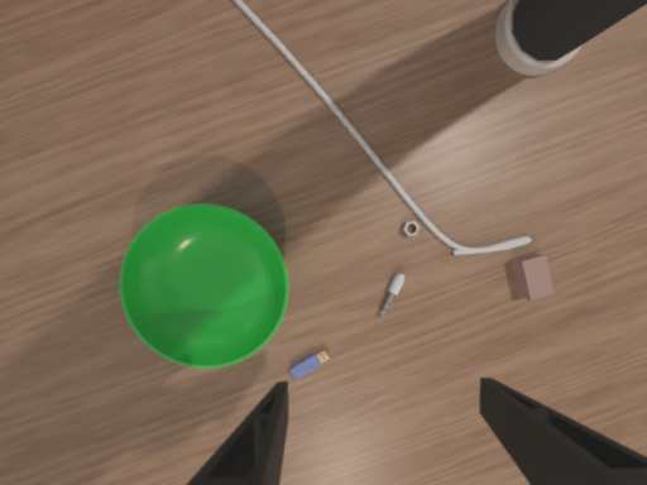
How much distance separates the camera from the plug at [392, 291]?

Roughly 339 mm

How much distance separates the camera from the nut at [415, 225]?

Roughly 338 mm

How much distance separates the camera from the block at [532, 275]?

Roughly 334 mm

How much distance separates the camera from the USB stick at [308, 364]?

Roughly 345 mm

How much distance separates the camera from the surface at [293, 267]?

Roughly 345 mm

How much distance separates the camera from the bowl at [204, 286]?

Roughly 339 mm

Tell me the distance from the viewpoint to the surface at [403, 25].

Roughly 327 mm

